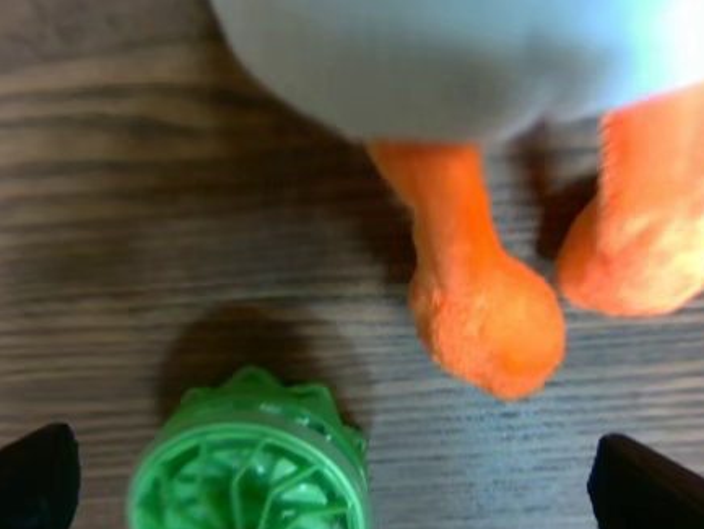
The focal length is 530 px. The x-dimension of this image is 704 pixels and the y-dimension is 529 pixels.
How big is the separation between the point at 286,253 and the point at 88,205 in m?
0.04

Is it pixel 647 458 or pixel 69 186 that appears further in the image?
pixel 69 186

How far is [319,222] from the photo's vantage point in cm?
11.4

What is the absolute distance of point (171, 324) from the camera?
122mm

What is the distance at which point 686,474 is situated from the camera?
7.7cm

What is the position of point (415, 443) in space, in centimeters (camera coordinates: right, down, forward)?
(1.5, 4.4, 12.9)

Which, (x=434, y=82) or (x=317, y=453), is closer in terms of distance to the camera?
(x=434, y=82)

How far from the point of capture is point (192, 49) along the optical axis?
0.10 m

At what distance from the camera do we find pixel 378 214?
11.3 centimetres

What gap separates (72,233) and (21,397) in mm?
46

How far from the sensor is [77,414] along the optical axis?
0.13 metres

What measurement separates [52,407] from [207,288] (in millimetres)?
52

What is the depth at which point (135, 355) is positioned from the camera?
124 mm

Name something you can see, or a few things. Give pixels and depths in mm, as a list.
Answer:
- green ridged plastic wheel [249, 479]: 103 mm

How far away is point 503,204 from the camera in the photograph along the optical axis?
11.2 centimetres

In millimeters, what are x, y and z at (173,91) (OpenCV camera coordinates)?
(-37, -35, 107)

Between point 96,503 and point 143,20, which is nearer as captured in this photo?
point 143,20

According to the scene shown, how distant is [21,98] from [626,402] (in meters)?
0.15
